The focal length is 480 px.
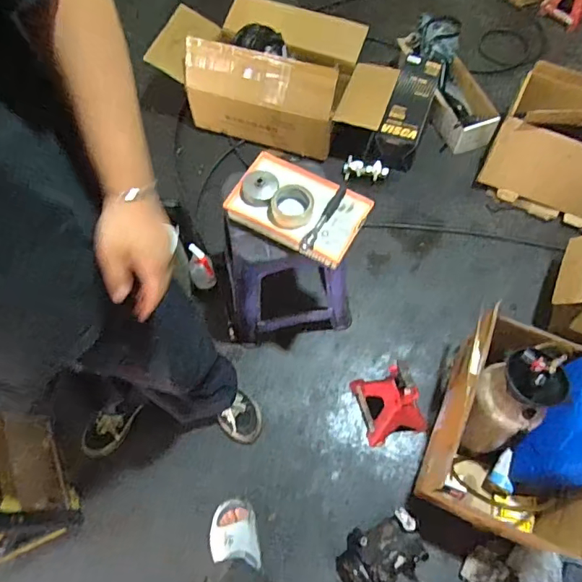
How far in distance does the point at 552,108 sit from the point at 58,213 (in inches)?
69.98

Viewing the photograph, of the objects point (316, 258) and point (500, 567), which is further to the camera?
point (500, 567)

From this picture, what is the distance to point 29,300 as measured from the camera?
1.888ft

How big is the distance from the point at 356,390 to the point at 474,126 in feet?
3.778

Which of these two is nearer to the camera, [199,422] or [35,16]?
[35,16]

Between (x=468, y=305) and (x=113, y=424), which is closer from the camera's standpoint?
(x=113, y=424)

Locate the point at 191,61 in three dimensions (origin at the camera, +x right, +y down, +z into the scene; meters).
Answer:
(-0.361, -0.836, 1.742)

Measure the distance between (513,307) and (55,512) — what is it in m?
1.523

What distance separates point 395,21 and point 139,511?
2.537m

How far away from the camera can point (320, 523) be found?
4.482ft

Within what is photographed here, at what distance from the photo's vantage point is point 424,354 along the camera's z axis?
1.561 metres

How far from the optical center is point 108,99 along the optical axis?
1.683ft

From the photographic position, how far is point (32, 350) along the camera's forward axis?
0.604 m

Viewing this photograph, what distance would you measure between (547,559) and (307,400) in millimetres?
779

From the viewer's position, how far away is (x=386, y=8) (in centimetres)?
249.3

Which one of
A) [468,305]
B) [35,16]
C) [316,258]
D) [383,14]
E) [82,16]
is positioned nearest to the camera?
[35,16]

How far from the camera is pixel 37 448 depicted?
4.007 feet

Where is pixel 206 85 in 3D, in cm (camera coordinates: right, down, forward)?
(-31.3, -76.3, 178.2)

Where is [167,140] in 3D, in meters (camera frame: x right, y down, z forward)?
(-0.493, -0.603, 1.921)

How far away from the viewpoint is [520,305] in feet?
5.343

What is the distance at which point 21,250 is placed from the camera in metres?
0.538

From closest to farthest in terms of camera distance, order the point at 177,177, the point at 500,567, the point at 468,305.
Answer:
the point at 500,567, the point at 468,305, the point at 177,177

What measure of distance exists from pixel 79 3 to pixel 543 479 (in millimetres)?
1363
